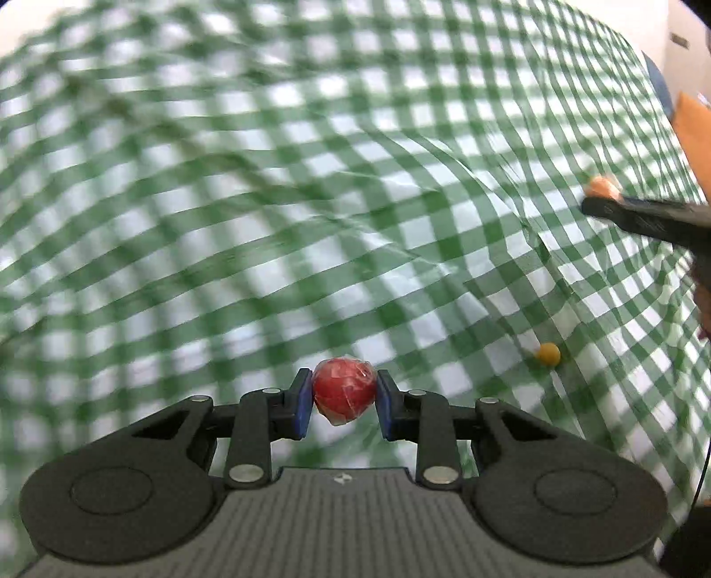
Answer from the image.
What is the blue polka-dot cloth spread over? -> The cloth is green and white checked, not blue polka-dot.
Estimate depth: the point at column 343, row 389. -> The range from the camera to the point at column 343, row 389 is 5.1 inches.
How far into the scene is the green checked cloth at column 266, row 200, counting from the camera? -> From the look of it, the green checked cloth at column 266, row 200 is 13.3 inches from the camera.
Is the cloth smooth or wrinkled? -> Wrinkled.
Checking: how far is the spot at column 80, row 188 from my camera right now? -> In camera coordinates, the spot at column 80, row 188 has a depth of 10.8 inches.
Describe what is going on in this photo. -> A black gripper with two fingers is holding a rounded object over a checked cloth. A small round item lies on the cloth, and another dark gripper is partly visible at the right, with a blurry orange item near its tip.
Say the depth of the small yellow fruit at column 548, row 353. -> The distance between the lens and the small yellow fruit at column 548, row 353 is 11.5 inches.
